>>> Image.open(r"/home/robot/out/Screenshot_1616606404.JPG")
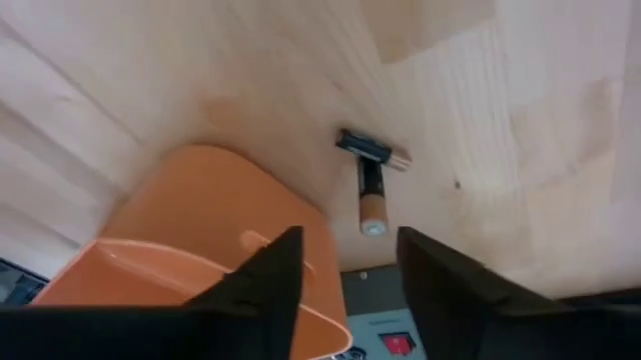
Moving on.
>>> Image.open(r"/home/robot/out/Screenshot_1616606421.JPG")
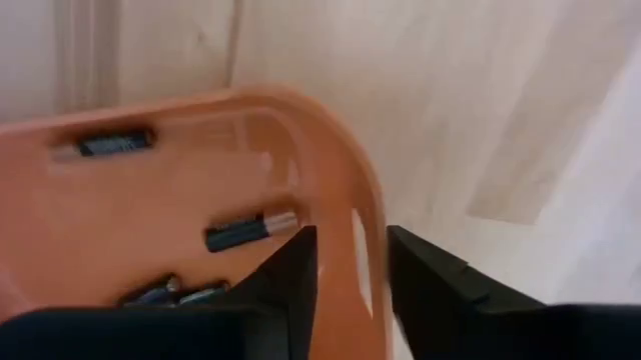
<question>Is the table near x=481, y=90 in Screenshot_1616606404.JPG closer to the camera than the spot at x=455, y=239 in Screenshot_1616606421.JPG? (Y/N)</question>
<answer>Y.</answer>
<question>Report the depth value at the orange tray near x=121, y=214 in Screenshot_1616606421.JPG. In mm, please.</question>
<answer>149 mm.</answer>
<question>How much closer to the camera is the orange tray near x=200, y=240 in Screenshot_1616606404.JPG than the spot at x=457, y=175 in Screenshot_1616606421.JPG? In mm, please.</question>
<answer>29 mm.</answer>
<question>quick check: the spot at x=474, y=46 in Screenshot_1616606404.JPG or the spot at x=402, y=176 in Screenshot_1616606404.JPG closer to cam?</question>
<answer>The spot at x=474, y=46 in Screenshot_1616606404.JPG.</answer>
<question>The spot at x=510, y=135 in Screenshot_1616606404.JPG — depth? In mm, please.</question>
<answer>169 mm.</answer>
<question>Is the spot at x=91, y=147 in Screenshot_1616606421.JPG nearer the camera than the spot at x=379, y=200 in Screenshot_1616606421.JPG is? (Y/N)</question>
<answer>Y.</answer>
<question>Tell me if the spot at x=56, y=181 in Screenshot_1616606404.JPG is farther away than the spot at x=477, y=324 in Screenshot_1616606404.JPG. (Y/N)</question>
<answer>Y.</answer>
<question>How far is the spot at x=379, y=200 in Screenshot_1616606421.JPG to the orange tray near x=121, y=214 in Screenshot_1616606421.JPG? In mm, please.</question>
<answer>124 mm.</answer>
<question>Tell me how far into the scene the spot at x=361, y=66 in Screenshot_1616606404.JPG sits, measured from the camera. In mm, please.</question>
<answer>146 mm.</answer>
